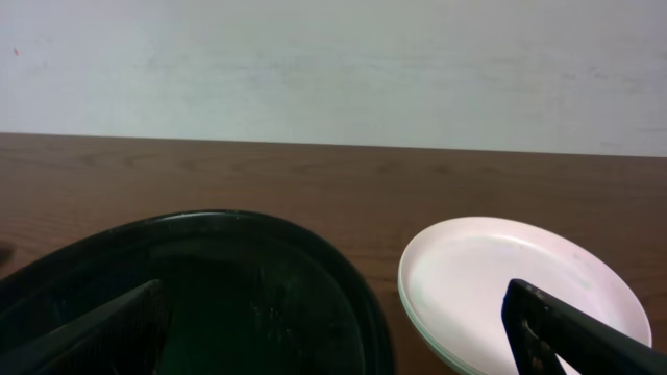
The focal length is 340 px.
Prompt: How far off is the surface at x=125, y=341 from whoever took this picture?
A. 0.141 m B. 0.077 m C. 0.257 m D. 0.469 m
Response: B

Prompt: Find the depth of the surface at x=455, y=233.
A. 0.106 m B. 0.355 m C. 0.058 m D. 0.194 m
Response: B

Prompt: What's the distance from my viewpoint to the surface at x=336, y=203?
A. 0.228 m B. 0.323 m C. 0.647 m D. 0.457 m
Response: D

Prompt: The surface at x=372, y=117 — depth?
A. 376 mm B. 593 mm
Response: B

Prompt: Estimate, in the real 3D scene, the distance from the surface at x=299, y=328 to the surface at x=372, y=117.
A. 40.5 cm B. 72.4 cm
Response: A

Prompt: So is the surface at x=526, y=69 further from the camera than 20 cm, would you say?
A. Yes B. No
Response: A

